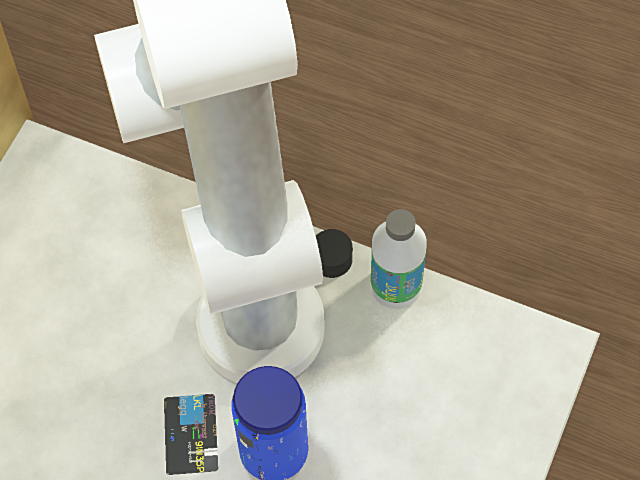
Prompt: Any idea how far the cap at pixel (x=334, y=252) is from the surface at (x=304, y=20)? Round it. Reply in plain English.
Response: The distance of the cap at pixel (x=334, y=252) from the surface at (x=304, y=20) is about 1.1 m.

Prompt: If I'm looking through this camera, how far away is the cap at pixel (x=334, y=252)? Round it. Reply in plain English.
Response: The camera sees the cap at pixel (x=334, y=252) at a depth of 1.6 m.

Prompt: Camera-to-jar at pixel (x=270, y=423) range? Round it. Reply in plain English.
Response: The distance between the lens and the jar at pixel (x=270, y=423) is 1.4 m.

